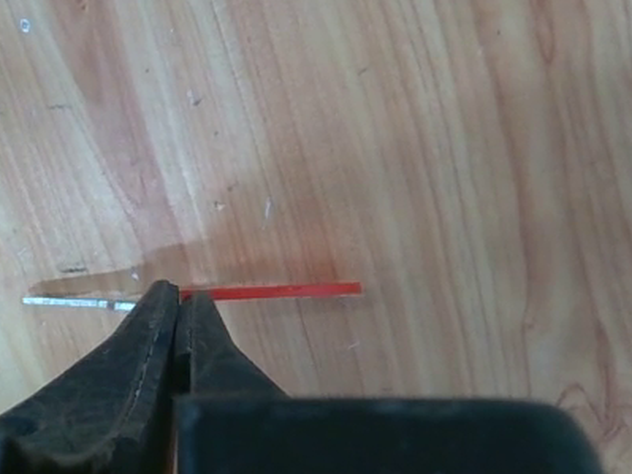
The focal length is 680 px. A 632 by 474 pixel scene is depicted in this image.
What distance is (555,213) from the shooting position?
0.164 m

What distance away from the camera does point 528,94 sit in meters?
0.156

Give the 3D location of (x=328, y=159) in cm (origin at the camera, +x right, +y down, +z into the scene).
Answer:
(0.2, -1.8, 16.3)

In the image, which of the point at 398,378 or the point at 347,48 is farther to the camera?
the point at 398,378

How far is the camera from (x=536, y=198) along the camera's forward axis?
16.3cm

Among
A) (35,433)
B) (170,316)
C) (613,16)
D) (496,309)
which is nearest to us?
(35,433)

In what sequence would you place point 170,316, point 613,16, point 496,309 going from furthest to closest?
point 496,309
point 613,16
point 170,316

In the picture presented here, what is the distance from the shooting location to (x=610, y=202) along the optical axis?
0.163 metres

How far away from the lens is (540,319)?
0.173 m

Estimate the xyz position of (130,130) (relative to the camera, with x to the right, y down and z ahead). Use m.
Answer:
(-0.046, -0.026, 0.163)

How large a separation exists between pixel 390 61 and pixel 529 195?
0.145 feet

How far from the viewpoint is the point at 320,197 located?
0.166 m

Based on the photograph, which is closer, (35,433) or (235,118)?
(35,433)

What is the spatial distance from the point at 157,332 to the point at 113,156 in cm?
6.9

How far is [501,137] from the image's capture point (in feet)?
0.522

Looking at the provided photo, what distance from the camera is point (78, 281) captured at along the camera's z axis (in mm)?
178

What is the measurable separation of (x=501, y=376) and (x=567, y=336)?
0.018 metres

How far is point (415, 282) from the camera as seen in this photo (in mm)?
172

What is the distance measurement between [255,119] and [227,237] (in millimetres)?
31

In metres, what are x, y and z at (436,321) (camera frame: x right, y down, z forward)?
(0.029, 0.021, 0.175)

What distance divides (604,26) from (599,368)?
0.263ft
